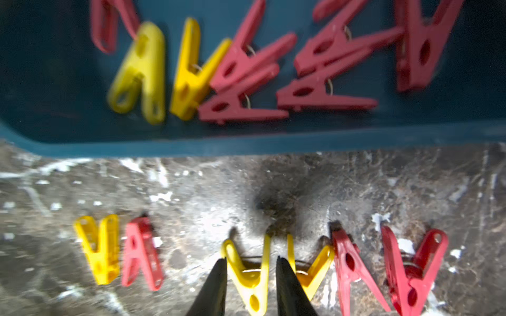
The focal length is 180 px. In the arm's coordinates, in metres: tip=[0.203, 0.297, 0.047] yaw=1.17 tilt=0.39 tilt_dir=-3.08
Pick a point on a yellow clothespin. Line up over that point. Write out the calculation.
Yellow clothespin: at (255, 286)
Going straight down, the gripper lands at: (260, 229)
Error right in the image ~ -0.001 m
Error up in the image ~ -0.032 m
Image right, in the arm's axes = (cos(yaw), sin(yaw)) = (cos(1.17), sin(1.17)) = (0.390, 0.921)
Image up, in the arm's axes = (-sin(yaw), cos(yaw)) = (-0.921, 0.390)
Move = error right * image right + error up * image up = -0.001 * (0.390, 0.921) + (-0.032) * (-0.921, 0.390) = (0.029, -0.013) m
New position = tip + move = (0.203, 0.297) + (0.029, -0.013) = (0.232, 0.284) m
Length of the move = sqrt(0.029**2 + (-0.013)**2) = 0.032 m
Lined up before the move (within 0.02 m)? 0.032 >= 0.02, so no
